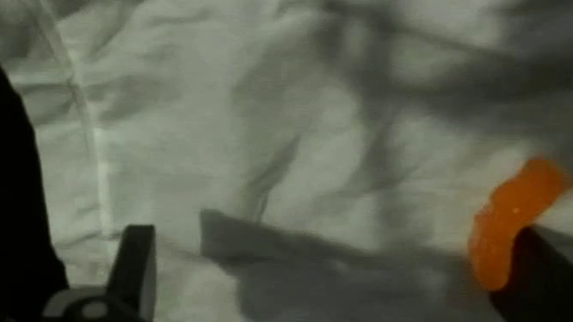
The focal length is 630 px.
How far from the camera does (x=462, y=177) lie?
0.163 m

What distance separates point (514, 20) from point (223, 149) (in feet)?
0.241

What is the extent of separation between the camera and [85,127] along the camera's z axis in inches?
6.61

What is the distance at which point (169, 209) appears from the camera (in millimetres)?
179

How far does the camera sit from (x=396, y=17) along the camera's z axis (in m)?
0.141

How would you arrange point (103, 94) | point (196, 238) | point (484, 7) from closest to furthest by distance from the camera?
point (484, 7), point (103, 94), point (196, 238)

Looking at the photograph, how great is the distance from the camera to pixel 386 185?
16.5 cm

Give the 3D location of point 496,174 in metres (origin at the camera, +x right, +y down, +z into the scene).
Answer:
(0.051, 0.004, 0.163)

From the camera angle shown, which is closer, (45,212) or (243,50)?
(243,50)

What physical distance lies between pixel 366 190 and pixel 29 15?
95 mm

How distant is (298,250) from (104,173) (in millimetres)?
60

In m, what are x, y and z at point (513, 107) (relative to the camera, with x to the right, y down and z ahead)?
(0.051, -0.012, 0.152)

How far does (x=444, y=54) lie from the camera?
0.144m

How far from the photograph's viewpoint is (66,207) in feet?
0.596

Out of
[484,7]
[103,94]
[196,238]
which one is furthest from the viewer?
[196,238]

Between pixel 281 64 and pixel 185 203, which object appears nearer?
pixel 281 64

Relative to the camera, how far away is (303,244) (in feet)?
0.592

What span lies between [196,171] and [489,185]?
0.075m

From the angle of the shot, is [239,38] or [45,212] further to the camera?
[45,212]

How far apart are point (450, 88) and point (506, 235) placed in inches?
1.61

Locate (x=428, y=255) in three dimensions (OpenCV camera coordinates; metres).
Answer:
(0.038, 0.026, 0.179)

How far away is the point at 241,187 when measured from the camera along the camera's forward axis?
0.172 meters
